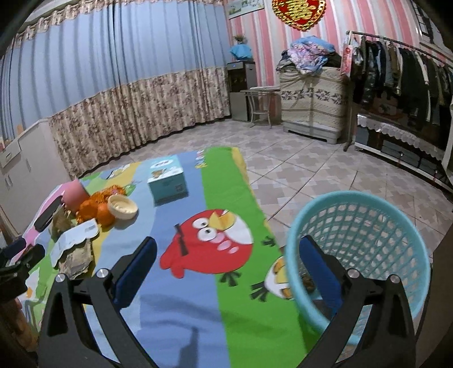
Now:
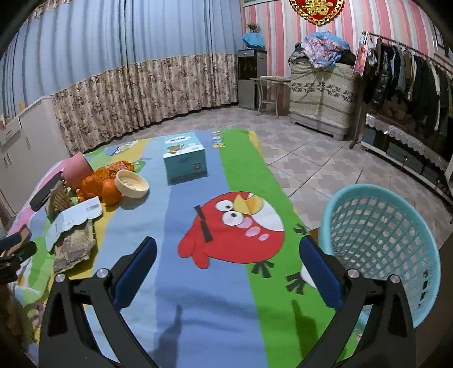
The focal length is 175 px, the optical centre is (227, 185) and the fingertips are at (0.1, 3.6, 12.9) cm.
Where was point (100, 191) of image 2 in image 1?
[96, 214]
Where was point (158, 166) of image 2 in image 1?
[146, 189]
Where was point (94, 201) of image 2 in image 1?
[91, 222]
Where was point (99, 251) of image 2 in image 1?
[96, 265]
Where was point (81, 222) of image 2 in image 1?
[81, 241]
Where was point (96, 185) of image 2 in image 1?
[92, 208]
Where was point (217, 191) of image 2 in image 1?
[195, 210]
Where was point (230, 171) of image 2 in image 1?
[209, 190]
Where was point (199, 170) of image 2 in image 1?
[181, 191]
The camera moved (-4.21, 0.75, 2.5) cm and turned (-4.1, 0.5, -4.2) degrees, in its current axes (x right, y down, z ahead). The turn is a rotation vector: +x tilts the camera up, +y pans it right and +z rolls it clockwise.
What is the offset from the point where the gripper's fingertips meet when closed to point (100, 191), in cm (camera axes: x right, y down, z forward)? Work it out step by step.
Same point in image 1: (96, 214)
Lens distortion: too large to triangulate
Depth ≈ 25.3 cm
Right of the camera ≈ -22.6 cm
Down from the camera ≈ 1.0 cm
From the fingertips = (right, down, depth) - fingertips = (-22.6, 1.0, 25.3) - (0.1, 3.6, 12.9) = (-22.7, -2.6, 12.4) cm
Between the fingers? no
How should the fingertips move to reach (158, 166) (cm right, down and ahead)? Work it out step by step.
Same point in image 1: (146, 189)
Lens distortion: too large to triangulate
Depth ≈ 33.6 cm
Right of the camera ≈ -13.9 cm
Down from the camera ≈ -4.0 cm
From the fingertips = (right, down, depth) - fingertips = (-13.9, -4.0, 33.6) - (0.1, 3.6, 12.9) = (-14.0, -7.6, 20.7) cm
Between the fingers? no
